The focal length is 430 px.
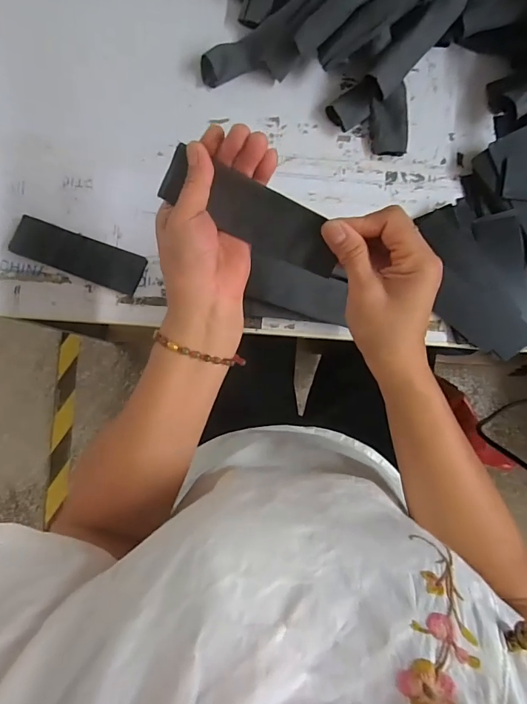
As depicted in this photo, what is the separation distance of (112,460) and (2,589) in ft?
0.335

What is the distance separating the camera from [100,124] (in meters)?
0.502

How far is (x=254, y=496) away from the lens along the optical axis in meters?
0.284

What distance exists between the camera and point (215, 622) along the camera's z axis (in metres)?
0.200

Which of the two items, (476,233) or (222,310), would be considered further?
(476,233)

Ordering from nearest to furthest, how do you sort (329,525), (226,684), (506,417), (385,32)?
(226,684) → (329,525) → (385,32) → (506,417)

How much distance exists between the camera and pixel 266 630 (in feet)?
0.675

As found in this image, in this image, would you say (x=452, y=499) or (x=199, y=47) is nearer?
(x=452, y=499)

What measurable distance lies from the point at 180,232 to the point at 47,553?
9.02 inches

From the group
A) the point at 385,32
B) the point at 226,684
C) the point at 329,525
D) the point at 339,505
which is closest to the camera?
the point at 226,684

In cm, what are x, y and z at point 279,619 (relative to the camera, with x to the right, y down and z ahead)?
(0.8, 13.1, 21.1)

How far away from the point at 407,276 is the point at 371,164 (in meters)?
0.273

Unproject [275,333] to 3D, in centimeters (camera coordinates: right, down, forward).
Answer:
(1.4, -2.2, 49.8)

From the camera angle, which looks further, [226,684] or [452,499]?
[452,499]

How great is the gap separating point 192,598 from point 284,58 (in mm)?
505

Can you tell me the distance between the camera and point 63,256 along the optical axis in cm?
48.2

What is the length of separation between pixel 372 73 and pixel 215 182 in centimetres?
26.4

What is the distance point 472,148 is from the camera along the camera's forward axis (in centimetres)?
50.2

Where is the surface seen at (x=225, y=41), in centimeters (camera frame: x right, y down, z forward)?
(-4.5, -36.5, 50.4)

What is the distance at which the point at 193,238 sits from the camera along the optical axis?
31.1 centimetres

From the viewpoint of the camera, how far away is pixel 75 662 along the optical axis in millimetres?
195

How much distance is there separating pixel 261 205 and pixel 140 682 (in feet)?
0.974

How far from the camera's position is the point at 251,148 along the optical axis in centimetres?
30.7
